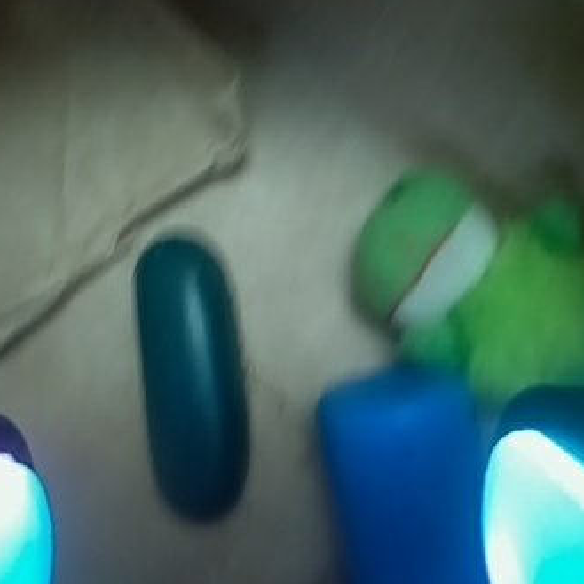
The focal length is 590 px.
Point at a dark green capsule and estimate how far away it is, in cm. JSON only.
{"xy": [183, 300], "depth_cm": 14.7}
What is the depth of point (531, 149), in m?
0.144
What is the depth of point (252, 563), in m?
0.152
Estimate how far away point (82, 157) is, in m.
0.169
